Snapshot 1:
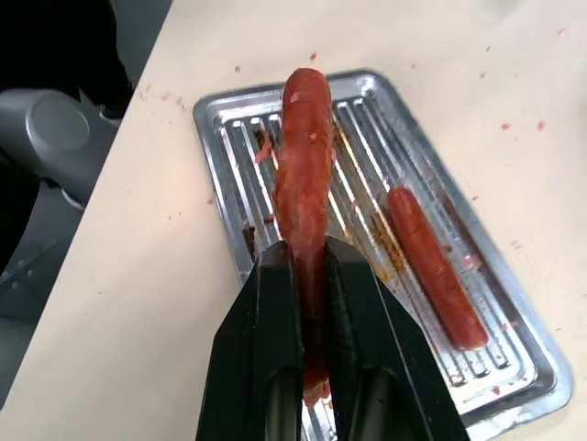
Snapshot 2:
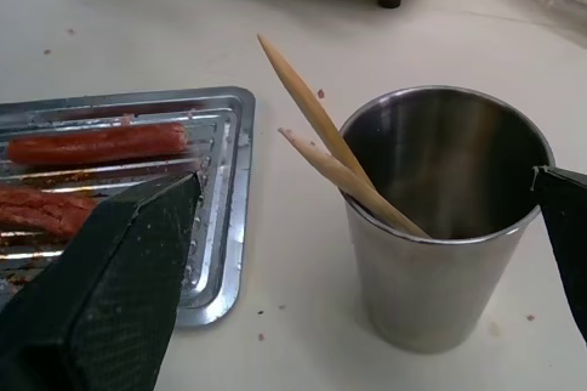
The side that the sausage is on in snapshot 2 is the left.
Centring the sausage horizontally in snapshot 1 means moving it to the left.
